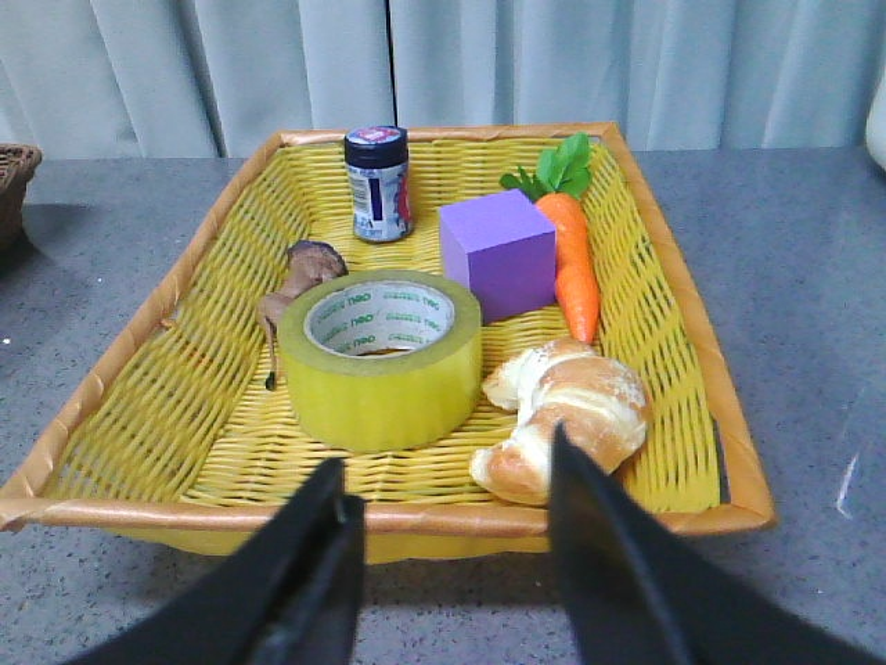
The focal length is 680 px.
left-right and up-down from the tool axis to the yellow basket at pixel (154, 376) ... Left 15 cm, down 8 cm.
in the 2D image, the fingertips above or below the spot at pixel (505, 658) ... Above.
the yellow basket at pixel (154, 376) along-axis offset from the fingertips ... 22 cm.
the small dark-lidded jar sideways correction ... Left 5 cm.
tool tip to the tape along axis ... 21 cm.
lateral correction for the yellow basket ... Left 15 cm.
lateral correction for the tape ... Left.
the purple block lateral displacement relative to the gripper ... Right 3 cm.
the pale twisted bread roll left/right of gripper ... Right.
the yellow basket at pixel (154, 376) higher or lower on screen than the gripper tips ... Higher.
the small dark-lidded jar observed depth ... 50 cm.
